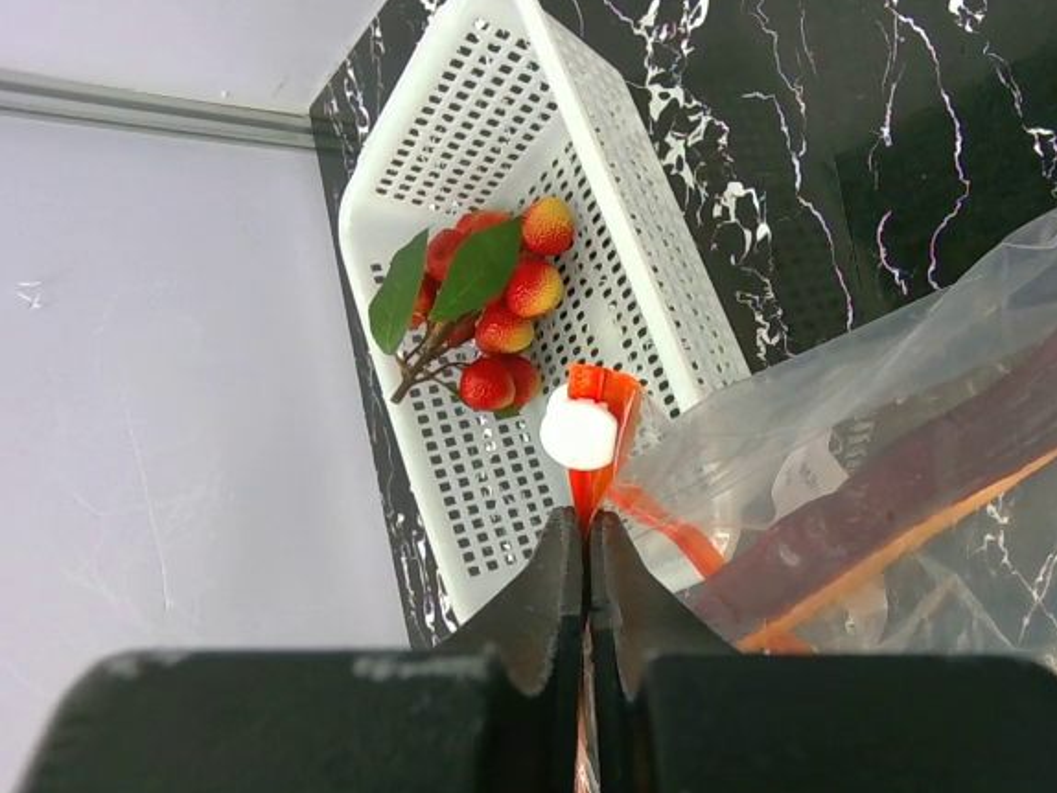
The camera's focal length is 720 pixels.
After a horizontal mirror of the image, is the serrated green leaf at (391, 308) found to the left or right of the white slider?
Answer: right
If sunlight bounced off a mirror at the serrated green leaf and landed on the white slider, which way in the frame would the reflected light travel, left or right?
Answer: right
